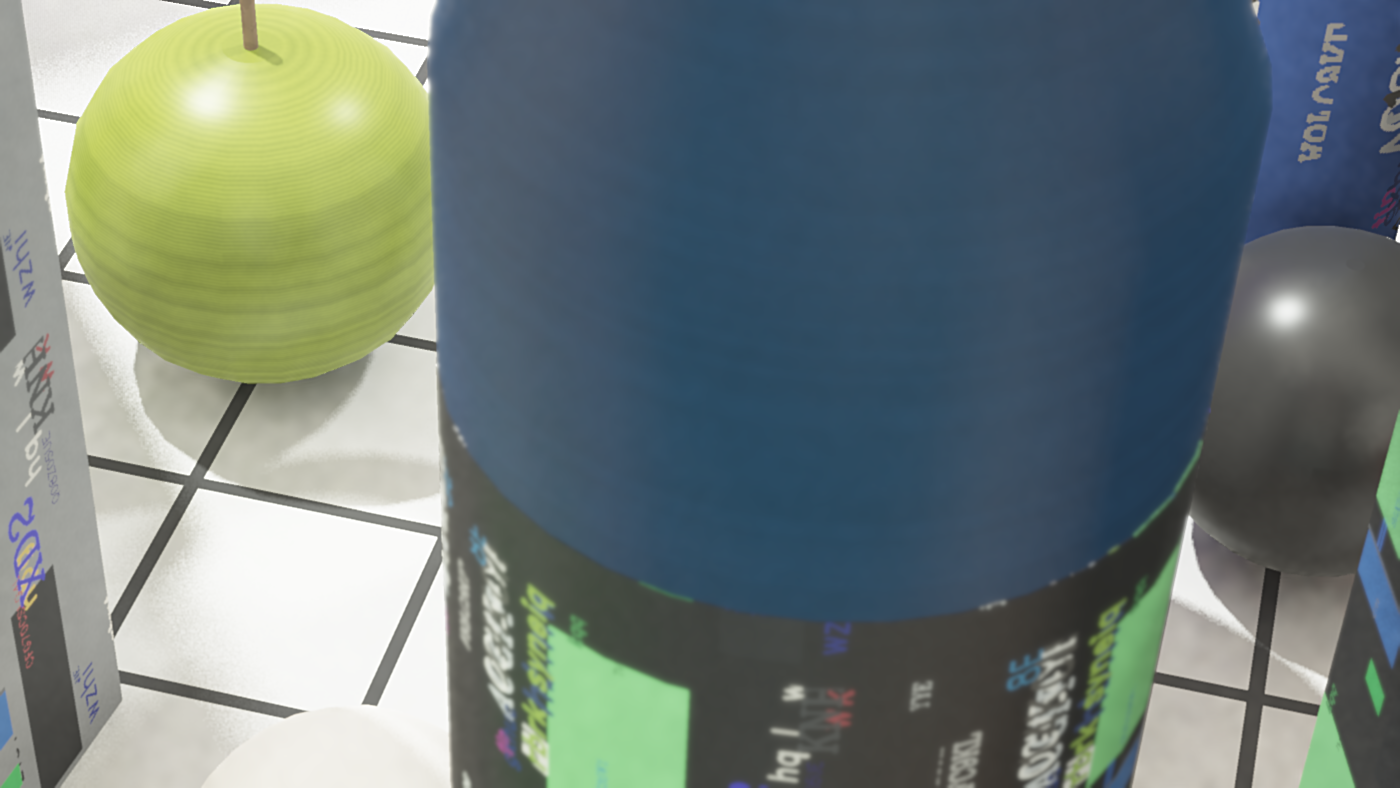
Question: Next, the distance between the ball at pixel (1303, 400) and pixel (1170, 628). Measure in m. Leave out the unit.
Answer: 0.048

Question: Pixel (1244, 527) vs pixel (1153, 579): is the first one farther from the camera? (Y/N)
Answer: Y

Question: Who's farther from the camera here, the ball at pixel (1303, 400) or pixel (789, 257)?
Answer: ball at pixel (1303, 400)

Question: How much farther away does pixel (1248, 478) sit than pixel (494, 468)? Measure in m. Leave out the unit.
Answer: 0.179

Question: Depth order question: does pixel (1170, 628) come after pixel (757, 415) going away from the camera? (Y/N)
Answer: Y

